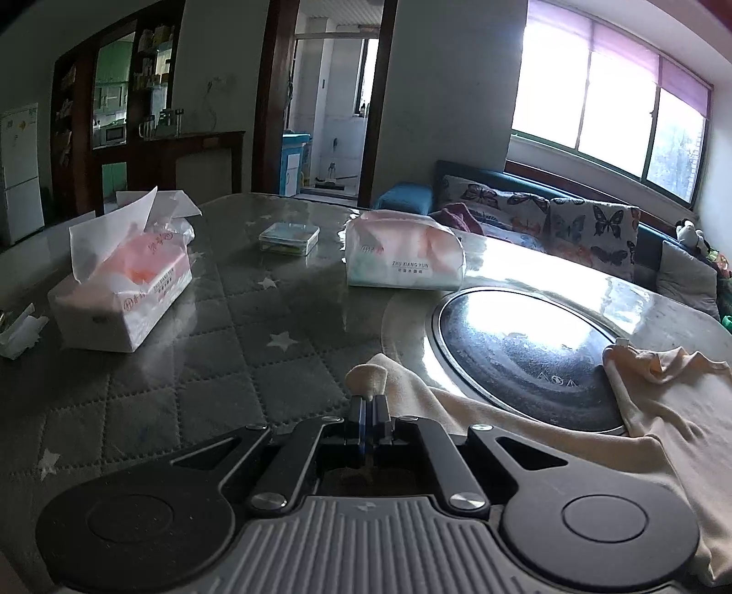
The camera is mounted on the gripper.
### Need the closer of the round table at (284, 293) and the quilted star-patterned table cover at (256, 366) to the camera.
The quilted star-patterned table cover.

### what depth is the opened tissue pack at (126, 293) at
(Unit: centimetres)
19.6 centimetres.

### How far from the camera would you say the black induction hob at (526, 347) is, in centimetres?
30.0 centimetres.

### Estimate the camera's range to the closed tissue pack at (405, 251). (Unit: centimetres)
33.1 centimetres.

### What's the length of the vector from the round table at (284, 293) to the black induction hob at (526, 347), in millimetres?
240 millimetres.

